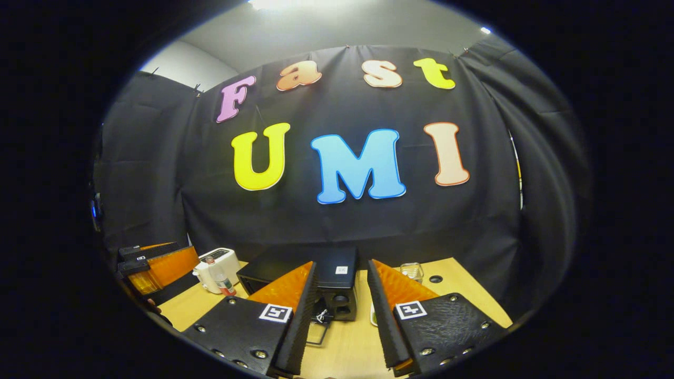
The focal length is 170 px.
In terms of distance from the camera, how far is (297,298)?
80 mm

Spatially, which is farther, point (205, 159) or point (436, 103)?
point (205, 159)

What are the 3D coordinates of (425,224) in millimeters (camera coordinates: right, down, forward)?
(350, 142, 601)

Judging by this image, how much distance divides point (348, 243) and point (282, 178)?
1.328 ft

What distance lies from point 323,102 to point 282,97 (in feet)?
0.69

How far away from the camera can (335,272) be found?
38.5cm

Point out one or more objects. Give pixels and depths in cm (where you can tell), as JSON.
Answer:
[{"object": "clear glass container", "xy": [412, 270]}, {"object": "small bottle", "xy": [220, 282], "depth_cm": 39.1}, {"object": "oven", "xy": [285, 269], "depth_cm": 41.1}]

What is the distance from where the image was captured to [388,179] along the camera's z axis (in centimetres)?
60.3

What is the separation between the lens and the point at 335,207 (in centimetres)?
64.7

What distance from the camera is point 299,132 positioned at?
634 millimetres

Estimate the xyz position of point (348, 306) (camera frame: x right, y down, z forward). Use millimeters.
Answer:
(27, 318, 330)

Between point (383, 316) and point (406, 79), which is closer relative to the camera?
point (383, 316)

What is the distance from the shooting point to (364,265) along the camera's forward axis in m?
0.65

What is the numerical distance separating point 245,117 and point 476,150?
1.08 metres

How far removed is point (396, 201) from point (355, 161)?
23.0cm

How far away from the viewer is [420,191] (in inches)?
23.33

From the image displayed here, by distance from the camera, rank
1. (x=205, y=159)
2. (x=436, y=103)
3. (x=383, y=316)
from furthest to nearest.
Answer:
1. (x=205, y=159)
2. (x=436, y=103)
3. (x=383, y=316)

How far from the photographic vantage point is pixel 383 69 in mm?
556
